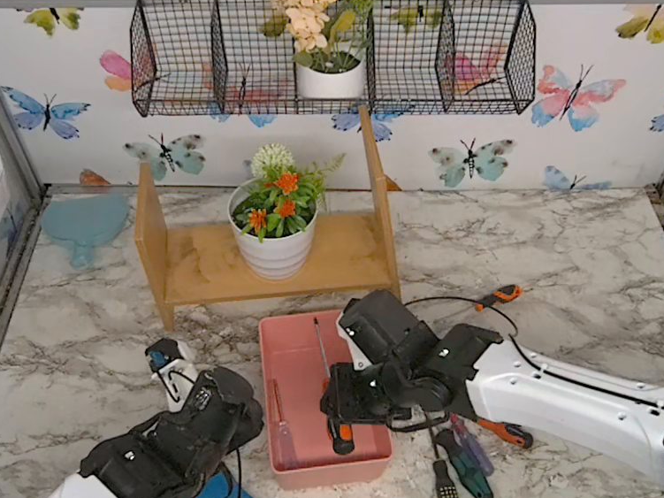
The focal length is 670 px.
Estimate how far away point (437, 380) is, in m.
0.617
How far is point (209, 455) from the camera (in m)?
0.629
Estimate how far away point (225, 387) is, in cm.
62.9
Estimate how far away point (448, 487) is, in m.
0.861
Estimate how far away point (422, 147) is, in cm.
119.2
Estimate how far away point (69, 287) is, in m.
1.094
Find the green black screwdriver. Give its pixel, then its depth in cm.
(467, 472), 87.0 cm
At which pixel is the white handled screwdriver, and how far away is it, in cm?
(285, 453), 90.6 cm
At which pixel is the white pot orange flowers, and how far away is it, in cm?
(273, 213), 90.1 cm
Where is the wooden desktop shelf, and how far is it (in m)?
(352, 253), 1.049 m
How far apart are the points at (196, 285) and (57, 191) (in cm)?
43.5
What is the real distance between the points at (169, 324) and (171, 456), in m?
0.432
